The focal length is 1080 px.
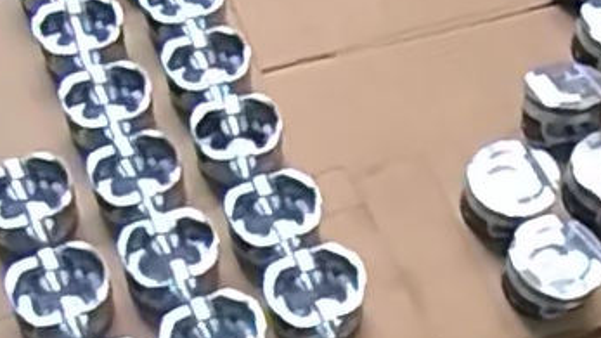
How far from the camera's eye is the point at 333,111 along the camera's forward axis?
1.156 metres

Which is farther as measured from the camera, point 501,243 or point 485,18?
point 485,18

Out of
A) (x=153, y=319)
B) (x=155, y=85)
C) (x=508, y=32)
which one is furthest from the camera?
(x=508, y=32)

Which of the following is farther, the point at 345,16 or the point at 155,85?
the point at 345,16

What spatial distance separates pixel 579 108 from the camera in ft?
3.544

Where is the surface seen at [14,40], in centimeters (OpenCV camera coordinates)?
(-29.6, -13.3, 114.3)

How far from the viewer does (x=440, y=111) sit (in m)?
1.145

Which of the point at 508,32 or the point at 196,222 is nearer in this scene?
the point at 196,222

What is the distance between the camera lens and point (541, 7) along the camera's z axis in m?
1.224

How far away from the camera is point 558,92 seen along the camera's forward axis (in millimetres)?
1086

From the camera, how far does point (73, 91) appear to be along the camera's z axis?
1.074 metres

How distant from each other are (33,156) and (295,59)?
1.025ft

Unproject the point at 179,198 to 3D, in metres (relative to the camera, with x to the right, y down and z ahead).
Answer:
(-0.113, 0.028, 1.017)

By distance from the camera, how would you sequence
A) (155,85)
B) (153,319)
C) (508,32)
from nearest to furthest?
(153,319)
(155,85)
(508,32)

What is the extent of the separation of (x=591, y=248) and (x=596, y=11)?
321 millimetres

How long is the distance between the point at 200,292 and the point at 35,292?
0.468 ft

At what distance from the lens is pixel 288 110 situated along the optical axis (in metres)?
1.153

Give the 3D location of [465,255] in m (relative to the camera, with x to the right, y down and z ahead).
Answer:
(0.156, 0.082, 1.025)

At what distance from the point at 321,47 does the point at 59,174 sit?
33.6 cm

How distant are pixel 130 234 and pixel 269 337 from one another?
154mm

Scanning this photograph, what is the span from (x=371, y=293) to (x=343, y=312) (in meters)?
0.042

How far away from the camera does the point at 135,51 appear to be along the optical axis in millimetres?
1116

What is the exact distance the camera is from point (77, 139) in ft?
3.438
